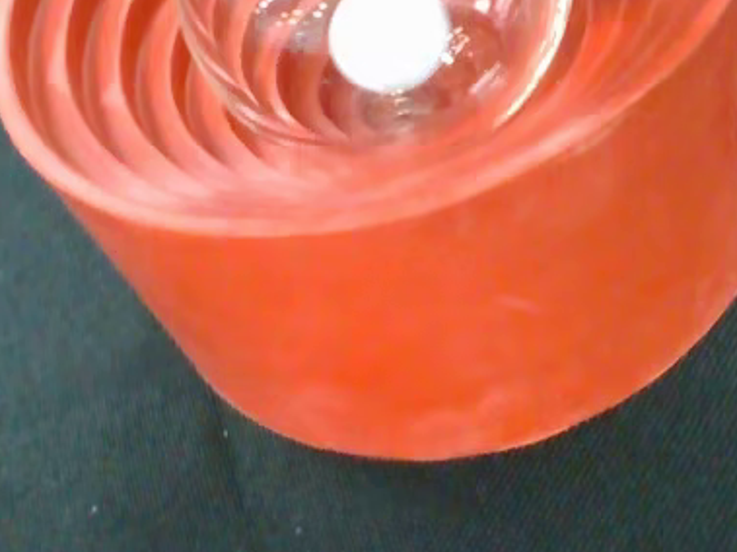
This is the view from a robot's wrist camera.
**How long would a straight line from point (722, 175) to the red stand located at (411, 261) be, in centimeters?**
4.0 cm

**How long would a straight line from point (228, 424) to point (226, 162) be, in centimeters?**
4.2 cm

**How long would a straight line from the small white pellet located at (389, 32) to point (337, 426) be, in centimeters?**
5.0 cm

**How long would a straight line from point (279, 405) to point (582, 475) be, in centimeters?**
3.9 cm

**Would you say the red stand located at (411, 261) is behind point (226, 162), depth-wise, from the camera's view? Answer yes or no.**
no

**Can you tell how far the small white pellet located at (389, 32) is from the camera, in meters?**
0.130 m

